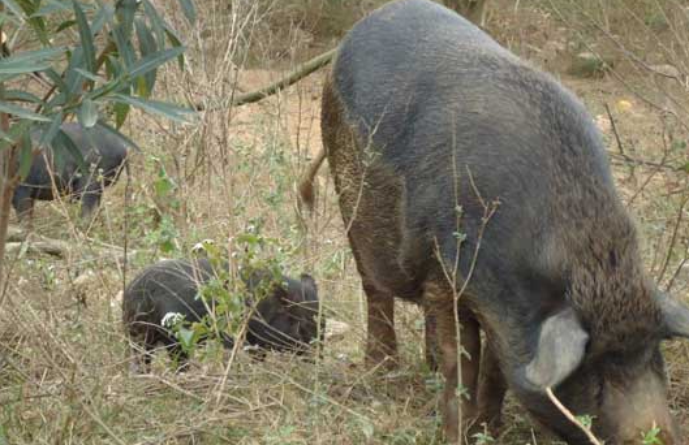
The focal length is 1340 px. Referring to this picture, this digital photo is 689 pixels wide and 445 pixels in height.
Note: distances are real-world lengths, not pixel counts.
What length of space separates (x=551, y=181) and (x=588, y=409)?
808 mm

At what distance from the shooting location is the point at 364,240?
568 centimetres

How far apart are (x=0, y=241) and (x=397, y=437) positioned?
1812 millimetres

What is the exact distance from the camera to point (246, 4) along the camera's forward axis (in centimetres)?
710

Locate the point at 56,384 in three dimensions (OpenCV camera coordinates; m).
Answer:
(-1.06, 0.60, 4.90)

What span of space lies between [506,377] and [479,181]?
2.39 feet

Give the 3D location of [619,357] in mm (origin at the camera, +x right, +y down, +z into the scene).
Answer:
(946, 464, 4623)

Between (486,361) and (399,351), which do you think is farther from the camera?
(399,351)

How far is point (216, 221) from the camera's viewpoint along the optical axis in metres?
6.12

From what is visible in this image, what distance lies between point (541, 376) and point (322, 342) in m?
1.59

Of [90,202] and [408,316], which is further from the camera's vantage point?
[90,202]

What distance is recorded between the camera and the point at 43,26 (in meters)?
3.57

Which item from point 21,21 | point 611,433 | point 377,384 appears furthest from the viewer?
point 377,384

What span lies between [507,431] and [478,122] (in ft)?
3.99

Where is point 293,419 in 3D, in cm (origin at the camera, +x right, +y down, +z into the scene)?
(-19, 74, 501)

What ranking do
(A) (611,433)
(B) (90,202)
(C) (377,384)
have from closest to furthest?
(A) (611,433) < (C) (377,384) < (B) (90,202)

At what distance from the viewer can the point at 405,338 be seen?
631 cm

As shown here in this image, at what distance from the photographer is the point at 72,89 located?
133 inches

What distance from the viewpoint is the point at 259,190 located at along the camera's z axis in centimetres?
890

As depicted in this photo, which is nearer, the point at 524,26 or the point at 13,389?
the point at 13,389

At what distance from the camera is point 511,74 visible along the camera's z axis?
521 centimetres

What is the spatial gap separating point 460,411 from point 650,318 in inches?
29.5

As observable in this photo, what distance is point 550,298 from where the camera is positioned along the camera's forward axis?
4668mm
